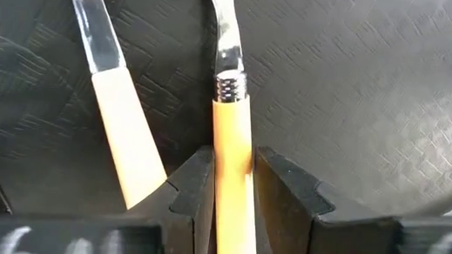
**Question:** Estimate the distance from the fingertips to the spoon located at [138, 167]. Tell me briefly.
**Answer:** 38 millimeters from the fingertips.

